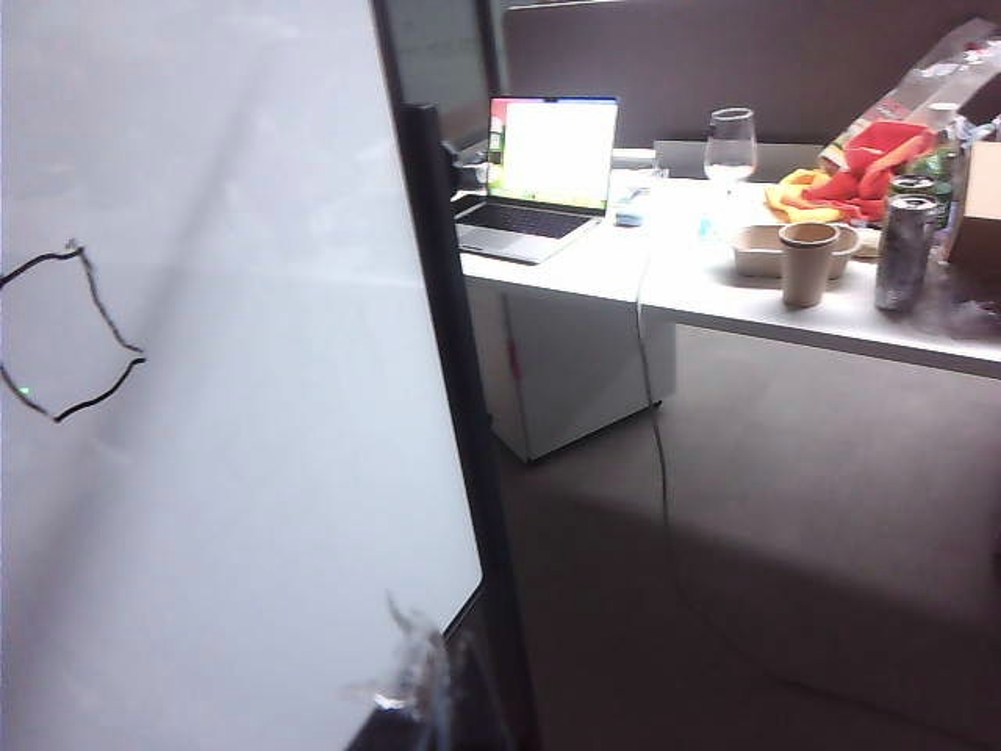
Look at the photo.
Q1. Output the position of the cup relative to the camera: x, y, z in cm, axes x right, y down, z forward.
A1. (39.0, -18.0, 94.7)

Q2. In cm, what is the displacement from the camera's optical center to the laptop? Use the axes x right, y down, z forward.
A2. (7.5, -46.7, 142.8)

